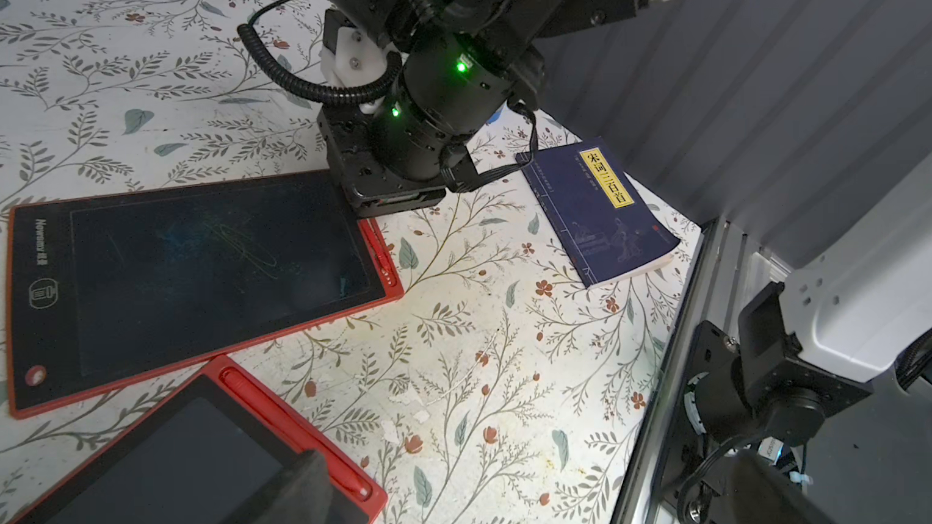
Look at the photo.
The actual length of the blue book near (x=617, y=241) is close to one hundred eighty-five millimetres.
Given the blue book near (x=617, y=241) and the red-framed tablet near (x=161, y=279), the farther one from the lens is the blue book.
